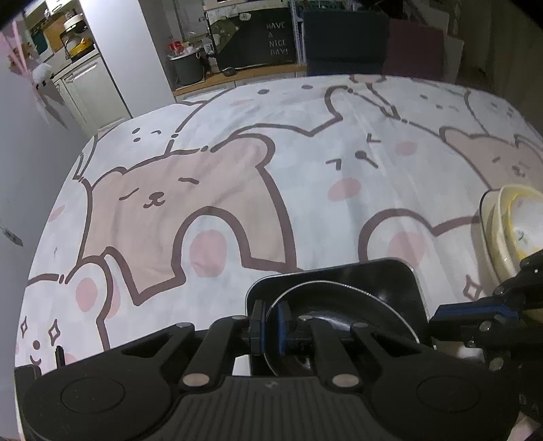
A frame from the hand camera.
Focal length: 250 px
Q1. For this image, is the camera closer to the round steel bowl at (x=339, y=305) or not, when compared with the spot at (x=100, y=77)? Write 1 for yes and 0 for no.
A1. 1

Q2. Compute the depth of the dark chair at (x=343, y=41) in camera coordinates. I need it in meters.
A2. 0.784 meters from the camera.

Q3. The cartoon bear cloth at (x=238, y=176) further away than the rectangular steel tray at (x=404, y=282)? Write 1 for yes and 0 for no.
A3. 1

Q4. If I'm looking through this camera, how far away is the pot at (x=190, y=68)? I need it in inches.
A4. Roughly 60.1 inches from the viewpoint.

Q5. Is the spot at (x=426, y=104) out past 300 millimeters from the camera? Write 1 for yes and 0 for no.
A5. 1

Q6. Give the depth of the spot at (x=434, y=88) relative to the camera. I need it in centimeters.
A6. About 42.0 centimeters from the camera.

